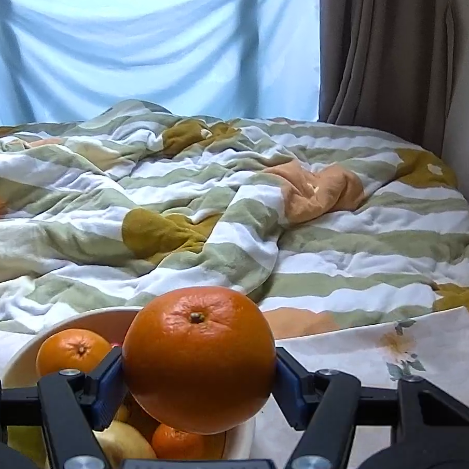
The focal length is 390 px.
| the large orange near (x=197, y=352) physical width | 47 mm |
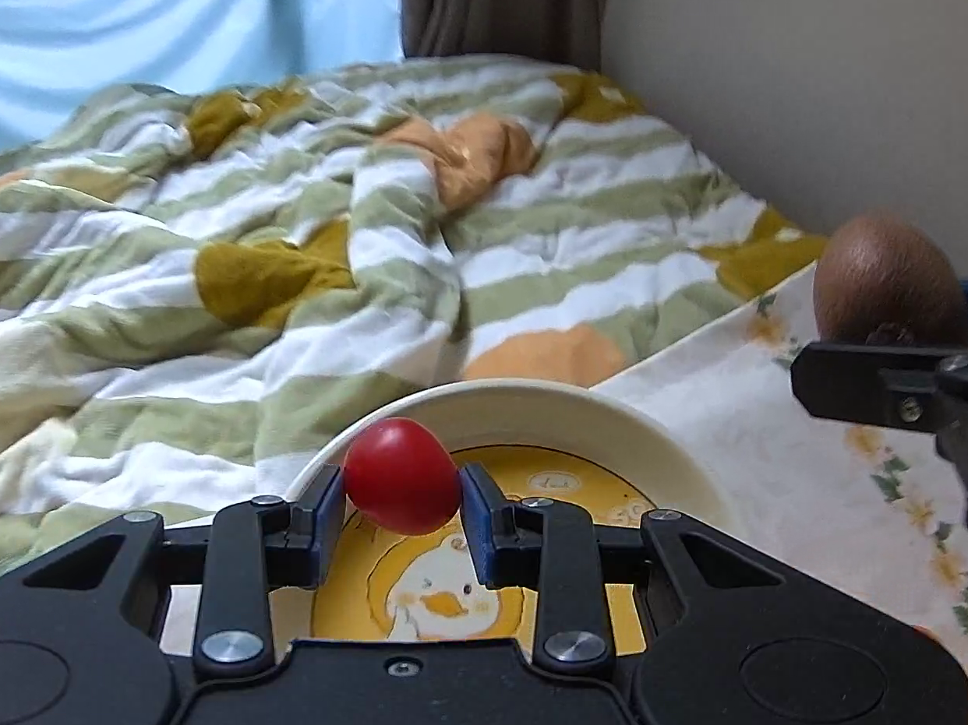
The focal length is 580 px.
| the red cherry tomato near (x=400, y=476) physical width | 31 mm |
